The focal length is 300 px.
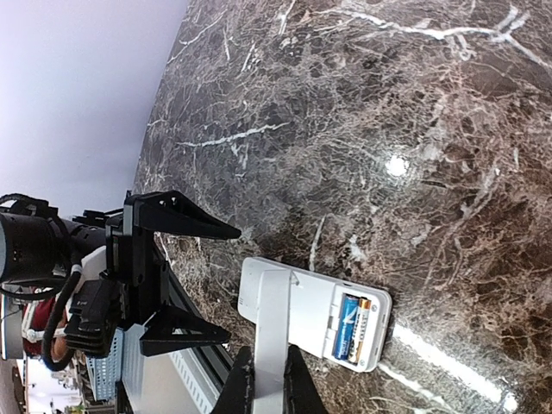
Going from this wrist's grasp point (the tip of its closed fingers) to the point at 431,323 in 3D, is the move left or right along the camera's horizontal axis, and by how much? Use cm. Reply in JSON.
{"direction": "right", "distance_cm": 9.2}

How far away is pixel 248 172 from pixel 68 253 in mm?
191

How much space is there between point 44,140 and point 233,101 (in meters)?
0.558

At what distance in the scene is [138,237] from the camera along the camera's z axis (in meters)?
0.210

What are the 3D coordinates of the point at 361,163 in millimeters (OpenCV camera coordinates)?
(64, -30, 195)

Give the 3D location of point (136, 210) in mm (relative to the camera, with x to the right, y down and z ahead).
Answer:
(-94, 2, 198)

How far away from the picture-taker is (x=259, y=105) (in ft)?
0.984

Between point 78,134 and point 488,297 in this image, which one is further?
point 78,134

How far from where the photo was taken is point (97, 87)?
1.997 feet

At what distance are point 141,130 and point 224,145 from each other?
1.543 feet

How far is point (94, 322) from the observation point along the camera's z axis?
136mm

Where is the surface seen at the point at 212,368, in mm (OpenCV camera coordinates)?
(-66, 191, 311)

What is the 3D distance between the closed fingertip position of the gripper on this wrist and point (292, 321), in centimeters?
11.3

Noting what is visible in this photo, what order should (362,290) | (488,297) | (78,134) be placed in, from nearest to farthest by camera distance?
(488,297) → (362,290) → (78,134)

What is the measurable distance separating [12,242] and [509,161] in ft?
1.043

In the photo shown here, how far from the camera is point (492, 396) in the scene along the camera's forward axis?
10.2 cm

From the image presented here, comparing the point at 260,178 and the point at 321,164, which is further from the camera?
the point at 260,178

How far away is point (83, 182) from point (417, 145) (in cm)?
75.8

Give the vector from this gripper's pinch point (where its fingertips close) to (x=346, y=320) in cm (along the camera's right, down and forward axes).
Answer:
(4.9, 1.9, 7.8)

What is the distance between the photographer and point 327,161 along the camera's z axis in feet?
0.718

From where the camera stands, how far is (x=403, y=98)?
6.78 inches

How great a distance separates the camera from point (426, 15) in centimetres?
15.7

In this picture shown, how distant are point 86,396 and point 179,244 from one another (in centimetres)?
340.8

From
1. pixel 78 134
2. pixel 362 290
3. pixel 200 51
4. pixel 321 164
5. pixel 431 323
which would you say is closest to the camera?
pixel 431 323

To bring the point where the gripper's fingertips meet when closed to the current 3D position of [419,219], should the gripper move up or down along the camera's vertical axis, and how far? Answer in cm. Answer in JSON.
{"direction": "up", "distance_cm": 4.5}

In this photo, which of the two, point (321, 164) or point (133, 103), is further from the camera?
point (133, 103)

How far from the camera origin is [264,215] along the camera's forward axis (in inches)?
10.63
